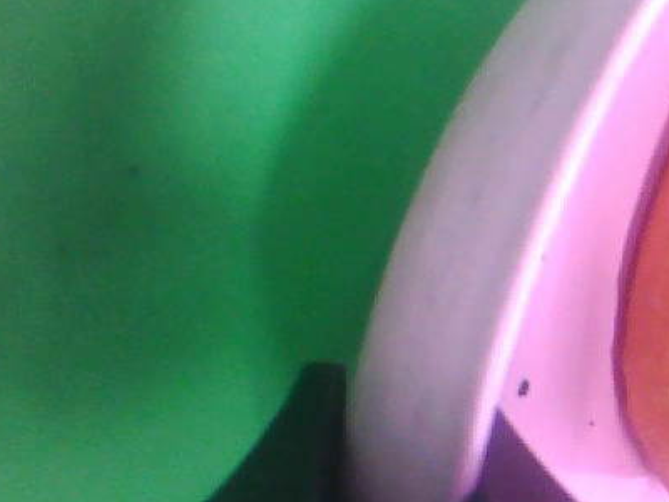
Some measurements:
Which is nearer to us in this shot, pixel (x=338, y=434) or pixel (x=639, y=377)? pixel (x=338, y=434)
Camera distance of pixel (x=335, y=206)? about 0.164 metres
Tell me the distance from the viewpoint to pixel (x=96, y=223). about 0.137 metres
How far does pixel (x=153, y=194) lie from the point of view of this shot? about 0.141 metres
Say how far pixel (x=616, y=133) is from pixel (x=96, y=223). about 0.091 metres
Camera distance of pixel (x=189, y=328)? about 0.151 metres
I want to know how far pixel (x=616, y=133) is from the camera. about 0.149 metres
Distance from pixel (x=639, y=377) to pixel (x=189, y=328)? about 0.085 metres
